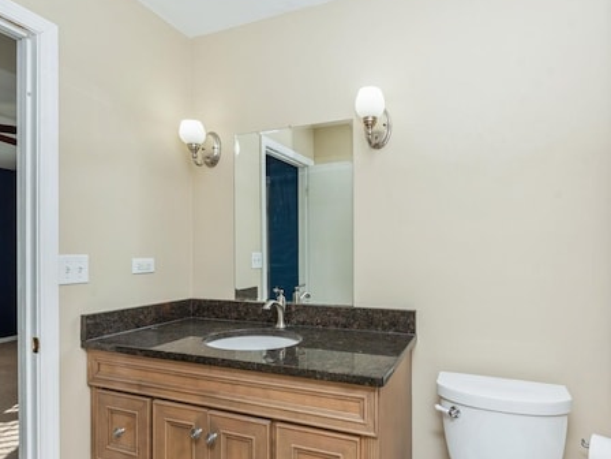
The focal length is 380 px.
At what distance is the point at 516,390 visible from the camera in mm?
1293

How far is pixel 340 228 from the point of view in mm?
1860

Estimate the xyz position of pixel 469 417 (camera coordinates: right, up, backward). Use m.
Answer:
(0.60, -0.68, -1.29)

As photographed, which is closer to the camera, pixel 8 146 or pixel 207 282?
pixel 207 282

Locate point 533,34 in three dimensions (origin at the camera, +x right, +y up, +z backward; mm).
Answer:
(926, 783, -1481)

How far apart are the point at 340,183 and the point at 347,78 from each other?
1.65 feet

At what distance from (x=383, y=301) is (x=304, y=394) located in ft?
2.12

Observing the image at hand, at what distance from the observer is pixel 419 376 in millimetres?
1619

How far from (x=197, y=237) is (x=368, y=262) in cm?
105

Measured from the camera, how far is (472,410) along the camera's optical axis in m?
1.28

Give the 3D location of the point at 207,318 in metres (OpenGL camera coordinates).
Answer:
(-0.53, -0.51, -2.19)

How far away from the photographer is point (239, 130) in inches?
85.3

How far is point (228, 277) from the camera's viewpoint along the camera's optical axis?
2.17 metres

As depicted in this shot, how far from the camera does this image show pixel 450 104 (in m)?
1.63

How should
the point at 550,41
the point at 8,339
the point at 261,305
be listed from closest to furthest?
the point at 550,41 → the point at 261,305 → the point at 8,339

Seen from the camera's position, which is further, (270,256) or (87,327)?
(270,256)

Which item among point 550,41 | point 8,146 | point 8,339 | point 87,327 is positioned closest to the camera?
point 550,41

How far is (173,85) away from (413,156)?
54.4 inches

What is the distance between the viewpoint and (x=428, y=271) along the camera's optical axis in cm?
164

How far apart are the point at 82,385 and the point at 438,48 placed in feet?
6.93

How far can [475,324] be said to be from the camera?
1524 mm

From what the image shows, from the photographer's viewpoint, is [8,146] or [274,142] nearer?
[274,142]

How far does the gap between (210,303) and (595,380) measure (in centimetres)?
186
